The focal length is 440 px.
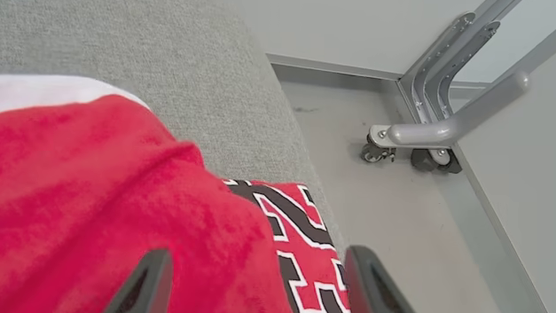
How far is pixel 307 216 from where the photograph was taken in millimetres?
209

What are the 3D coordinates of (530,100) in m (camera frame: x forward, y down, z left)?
(0.698, -0.083, -0.381)

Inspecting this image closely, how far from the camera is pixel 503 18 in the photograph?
0.755 meters

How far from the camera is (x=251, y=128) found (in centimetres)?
25.3

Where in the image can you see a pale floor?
[412, 222]

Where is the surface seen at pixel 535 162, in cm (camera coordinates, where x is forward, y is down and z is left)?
(67.9, 1.1, -38.4)

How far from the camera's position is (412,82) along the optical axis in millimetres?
872

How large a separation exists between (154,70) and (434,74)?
70.0 centimetres

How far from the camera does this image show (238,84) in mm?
272

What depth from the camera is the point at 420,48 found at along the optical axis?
2.669 feet

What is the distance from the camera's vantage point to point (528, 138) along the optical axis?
0.693 metres

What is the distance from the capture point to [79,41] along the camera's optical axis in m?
0.231
